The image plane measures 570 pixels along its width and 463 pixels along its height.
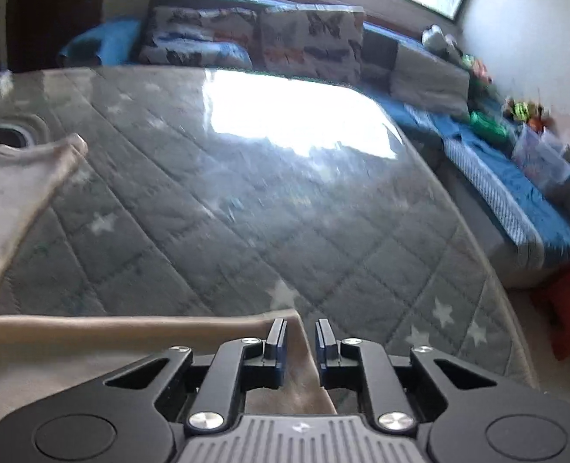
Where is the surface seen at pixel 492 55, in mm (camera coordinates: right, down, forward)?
(1671, -1486, 1962)

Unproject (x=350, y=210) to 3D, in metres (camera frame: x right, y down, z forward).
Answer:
(0.059, -0.019, 0.290)

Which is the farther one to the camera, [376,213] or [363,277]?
[376,213]

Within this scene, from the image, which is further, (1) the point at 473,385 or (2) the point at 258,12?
(2) the point at 258,12

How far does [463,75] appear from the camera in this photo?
1.84 m

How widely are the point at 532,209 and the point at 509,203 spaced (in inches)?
7.32

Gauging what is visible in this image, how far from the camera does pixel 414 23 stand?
2.29 m

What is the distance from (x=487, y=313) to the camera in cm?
23.5

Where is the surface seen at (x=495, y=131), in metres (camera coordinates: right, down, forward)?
(1.287, -0.639, 1.620)

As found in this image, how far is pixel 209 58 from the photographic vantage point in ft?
4.73

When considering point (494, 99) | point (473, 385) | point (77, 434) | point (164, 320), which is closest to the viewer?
point (77, 434)

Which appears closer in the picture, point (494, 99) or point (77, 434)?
point (77, 434)

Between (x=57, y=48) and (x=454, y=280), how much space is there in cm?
271.3

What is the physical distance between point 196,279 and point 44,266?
113 mm

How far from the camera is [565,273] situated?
111.7cm

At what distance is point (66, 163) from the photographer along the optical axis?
9.48 inches

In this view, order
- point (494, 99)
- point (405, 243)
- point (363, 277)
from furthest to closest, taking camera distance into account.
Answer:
1. point (494, 99)
2. point (405, 243)
3. point (363, 277)

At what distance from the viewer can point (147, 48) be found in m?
1.37

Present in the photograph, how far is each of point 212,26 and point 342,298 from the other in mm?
1840

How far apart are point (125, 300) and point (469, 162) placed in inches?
62.72

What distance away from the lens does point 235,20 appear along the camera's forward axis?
1549mm

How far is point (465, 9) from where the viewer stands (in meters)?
2.19

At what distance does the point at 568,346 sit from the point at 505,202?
78.4 cm
